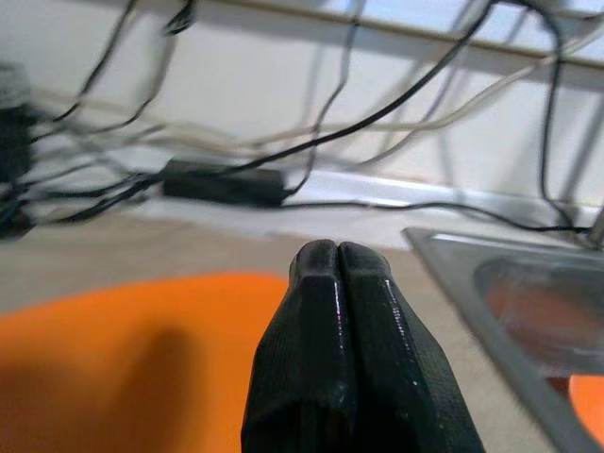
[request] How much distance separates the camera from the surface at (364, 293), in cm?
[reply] It's roughly 7.1 cm from the lens.
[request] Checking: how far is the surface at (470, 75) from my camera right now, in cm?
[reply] Roughly 44.2 cm.
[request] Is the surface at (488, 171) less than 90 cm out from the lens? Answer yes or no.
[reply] yes
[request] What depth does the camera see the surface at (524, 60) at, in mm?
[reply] It's 428 mm away.
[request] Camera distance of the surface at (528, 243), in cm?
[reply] Estimated at 45.4 cm.
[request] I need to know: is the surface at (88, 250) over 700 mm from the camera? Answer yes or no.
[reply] no
